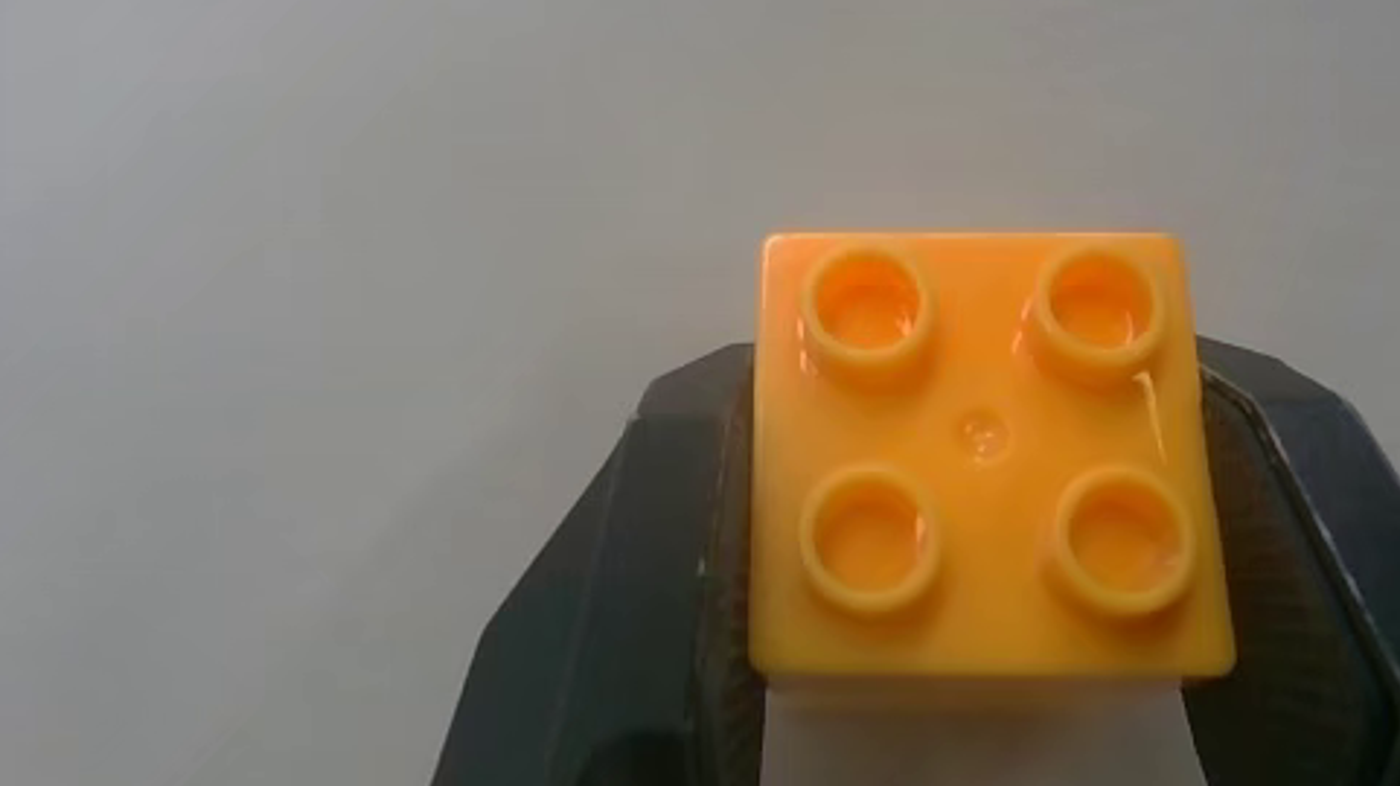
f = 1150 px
Q1. Set the gripper width for the orange-yellow cube: how wide is it? (Unit: cm) No need to be exact. Reply in plain English.
A1. I'd put it at 3 centimetres.

